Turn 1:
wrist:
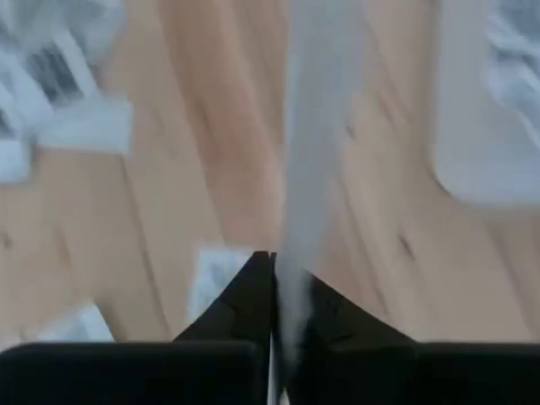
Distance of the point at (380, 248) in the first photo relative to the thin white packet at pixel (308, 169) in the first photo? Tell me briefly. About 63 mm.
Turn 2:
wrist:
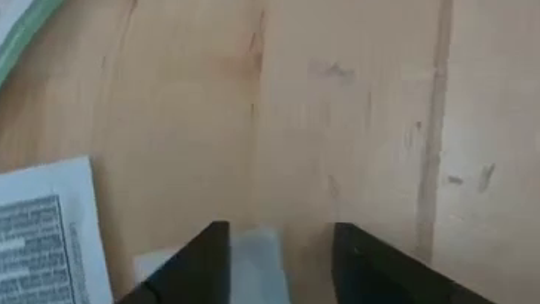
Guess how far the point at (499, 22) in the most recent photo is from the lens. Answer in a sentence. I'd estimate 114 mm.
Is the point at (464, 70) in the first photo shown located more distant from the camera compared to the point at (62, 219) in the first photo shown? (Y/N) Y.
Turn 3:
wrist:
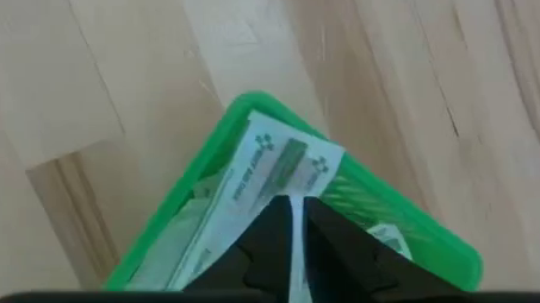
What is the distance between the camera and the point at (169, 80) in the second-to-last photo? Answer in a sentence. It's 114 mm away.
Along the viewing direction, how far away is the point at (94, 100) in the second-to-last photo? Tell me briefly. 114 mm or so.
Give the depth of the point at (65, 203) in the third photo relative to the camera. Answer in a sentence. It's 172 mm away.
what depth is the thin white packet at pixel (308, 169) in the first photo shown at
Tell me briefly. About 224 mm from the camera.
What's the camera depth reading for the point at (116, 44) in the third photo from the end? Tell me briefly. 222 mm.
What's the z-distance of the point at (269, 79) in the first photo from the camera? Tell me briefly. Roughly 230 mm.
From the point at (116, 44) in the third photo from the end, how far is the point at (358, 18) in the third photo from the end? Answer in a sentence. The distance is about 157 mm.
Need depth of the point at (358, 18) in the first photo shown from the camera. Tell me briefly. Around 243 mm.
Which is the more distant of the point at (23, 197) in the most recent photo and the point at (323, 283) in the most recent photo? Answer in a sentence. The point at (23, 197) in the most recent photo lies farther out.
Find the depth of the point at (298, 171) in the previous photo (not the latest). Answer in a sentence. It's about 112 mm away.
